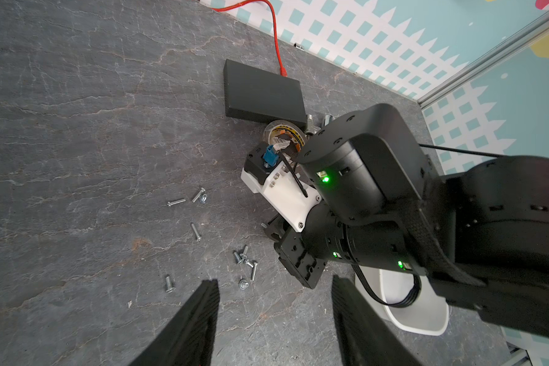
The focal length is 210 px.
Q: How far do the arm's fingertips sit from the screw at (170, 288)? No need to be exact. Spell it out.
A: twenty centimetres
